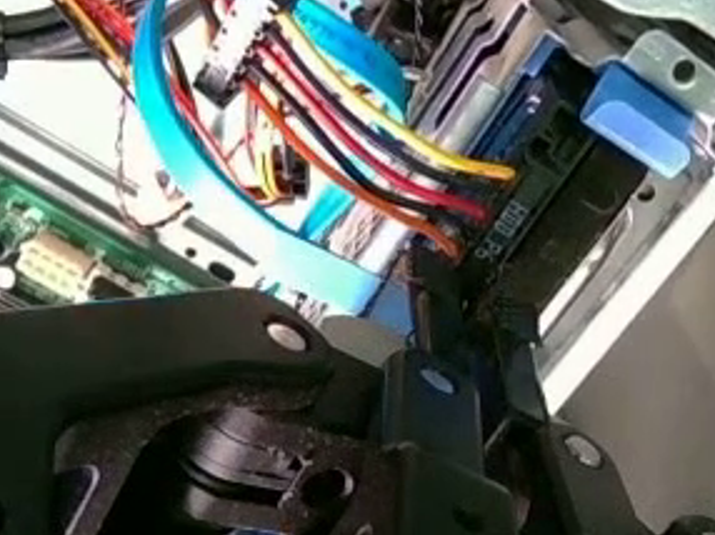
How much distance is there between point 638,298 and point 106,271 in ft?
0.644

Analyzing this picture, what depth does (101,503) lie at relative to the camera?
0.313 feet

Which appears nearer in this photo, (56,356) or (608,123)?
(56,356)

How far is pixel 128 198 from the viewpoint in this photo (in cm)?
31.8

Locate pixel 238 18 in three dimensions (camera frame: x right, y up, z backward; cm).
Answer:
(-1.6, 3.4, -14.2)

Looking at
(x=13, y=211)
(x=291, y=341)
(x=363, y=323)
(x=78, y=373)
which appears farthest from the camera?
(x=13, y=211)

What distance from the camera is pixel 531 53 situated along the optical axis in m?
0.162

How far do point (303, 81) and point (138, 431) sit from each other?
0.070m

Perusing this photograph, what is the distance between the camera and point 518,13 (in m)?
0.191

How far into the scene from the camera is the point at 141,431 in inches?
3.67

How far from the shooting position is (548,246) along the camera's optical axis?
16.4cm

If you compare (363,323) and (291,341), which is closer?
(291,341)

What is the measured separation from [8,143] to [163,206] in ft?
0.170

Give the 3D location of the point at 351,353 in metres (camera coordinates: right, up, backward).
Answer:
(-0.001, -0.011, -0.125)

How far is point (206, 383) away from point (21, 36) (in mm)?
181

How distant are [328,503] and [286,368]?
0.058 ft

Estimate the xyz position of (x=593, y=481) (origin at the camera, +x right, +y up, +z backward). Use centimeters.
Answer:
(2.9, -2.6, -12.0)

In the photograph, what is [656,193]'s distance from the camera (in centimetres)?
16.5

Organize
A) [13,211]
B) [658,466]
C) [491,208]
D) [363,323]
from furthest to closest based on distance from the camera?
[13,211] > [658,466] > [491,208] > [363,323]

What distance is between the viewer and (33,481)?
74 millimetres

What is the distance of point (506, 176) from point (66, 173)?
198 mm

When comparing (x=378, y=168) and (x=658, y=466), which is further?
(x=658, y=466)

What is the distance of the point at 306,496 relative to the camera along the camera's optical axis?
110 mm
